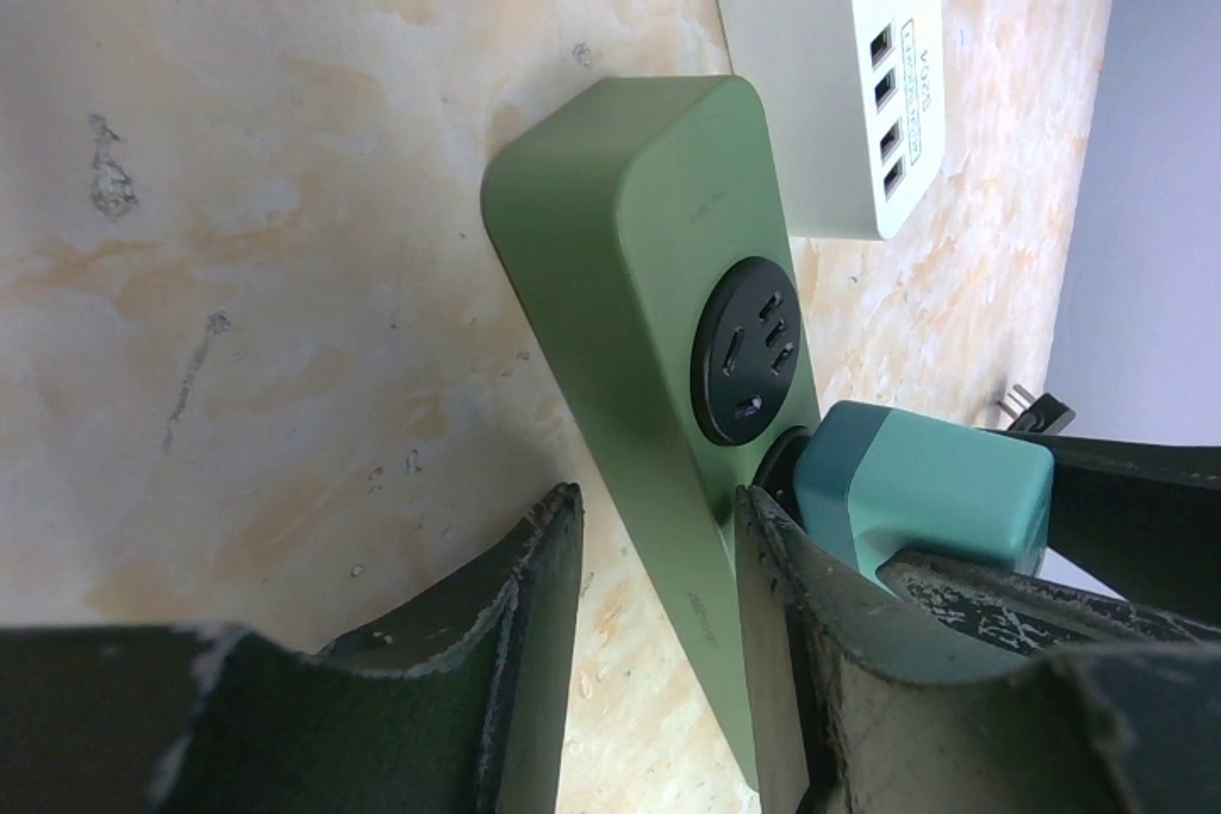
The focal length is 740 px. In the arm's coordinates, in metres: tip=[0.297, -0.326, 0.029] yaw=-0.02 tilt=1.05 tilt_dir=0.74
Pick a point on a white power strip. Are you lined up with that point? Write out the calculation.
White power strip: pixel (836, 58)
Spot straight below the gripper: (656, 502)
Error right in the image ≈ 0.042 m
Error up in the image ≈ 0.089 m
Image right, in the arm's axes = (cos(yaw), sin(yaw)) = (cos(-0.02), sin(-0.02)) = (1.000, -0.020)
Image up, in the arm's axes = (-sin(yaw), cos(yaw)) = (0.020, 1.000)
Move = error right × image right + error up × image up = 0.042 × (1.000, -0.020) + 0.089 × (0.020, 1.000) = (0.044, 0.088) m
New position = tip + move = (0.297, -0.326) + (0.044, 0.088) = (0.341, -0.238) m
Length of the move = √(0.044² + 0.088²) = 0.098 m
Lined up (within 0.02 m)? 0.098 ≥ 0.02, so no
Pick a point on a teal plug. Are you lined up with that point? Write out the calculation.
Teal plug: pixel (911, 482)
Spot straight below the gripper: (656, 502)
Error right in the image ≈ 0.026 m
Error up in the image ≈ 0.007 m
Image right, in the arm's axes = (cos(yaw), sin(yaw)) = (cos(-0.02), sin(-0.02)) = (1.000, -0.020)
Image up, in the arm's axes = (-sin(yaw), cos(yaw)) = (0.020, 1.000)
Move = error right × image right + error up × image up = 0.026 × (1.000, -0.020) + 0.007 × (0.020, 1.000) = (0.026, 0.006) m
New position = tip + move = (0.297, -0.326) + (0.026, 0.006) = (0.323, -0.320) m
Length of the move = √(0.026² + 0.006²) = 0.027 m
Lined up (within 0.02 m)? 0.027 ≥ 0.02, so no
